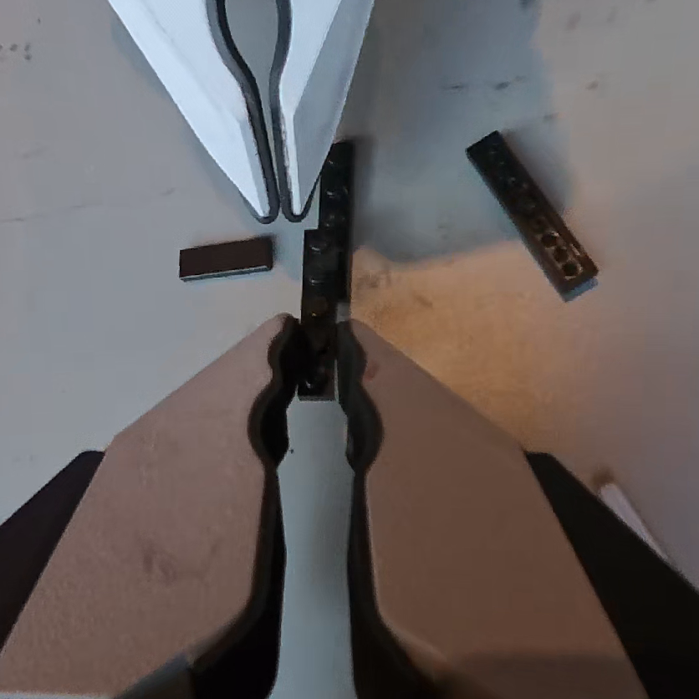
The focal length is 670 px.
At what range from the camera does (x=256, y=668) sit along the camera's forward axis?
0.237ft

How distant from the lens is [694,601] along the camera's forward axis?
0.243 feet

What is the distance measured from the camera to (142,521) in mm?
81

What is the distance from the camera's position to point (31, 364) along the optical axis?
0.18 metres

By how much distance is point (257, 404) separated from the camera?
0.10m

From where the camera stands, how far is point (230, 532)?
0.264 ft

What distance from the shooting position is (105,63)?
0.20 m

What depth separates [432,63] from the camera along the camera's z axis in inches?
6.73
